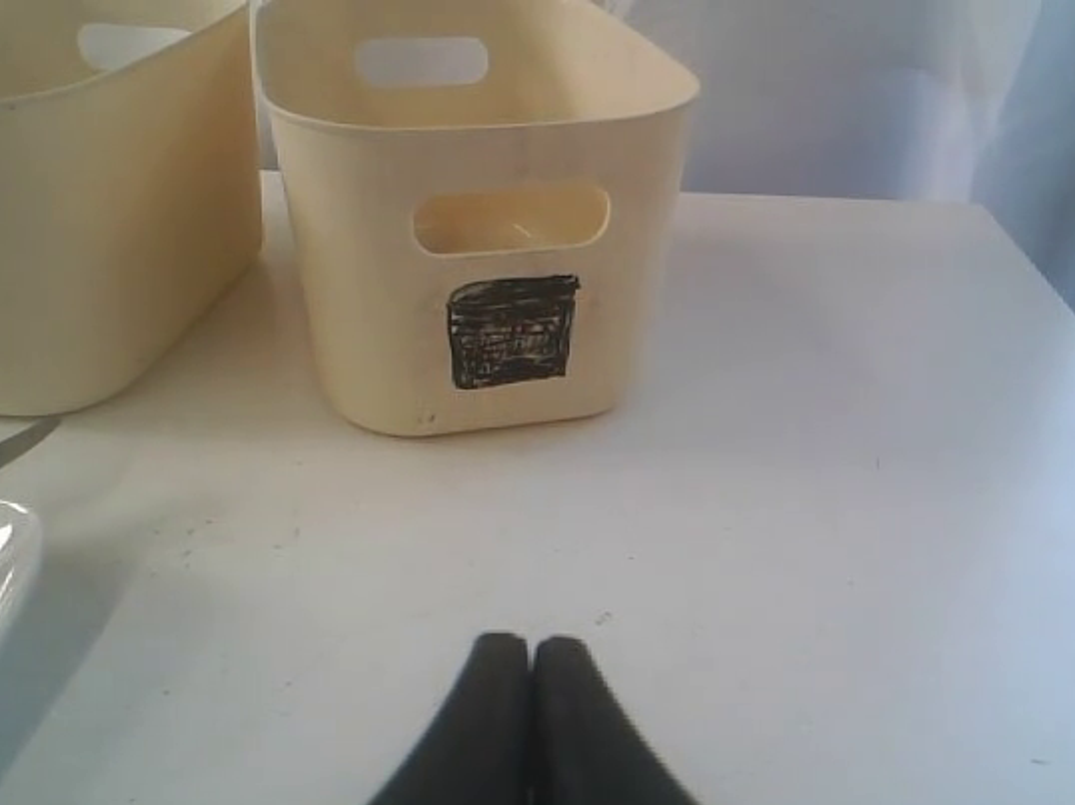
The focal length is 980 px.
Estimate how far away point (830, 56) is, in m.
0.72
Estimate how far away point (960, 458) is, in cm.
41.2
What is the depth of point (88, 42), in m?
0.55
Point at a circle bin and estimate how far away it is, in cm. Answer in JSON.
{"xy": [480, 150], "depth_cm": 34.8}
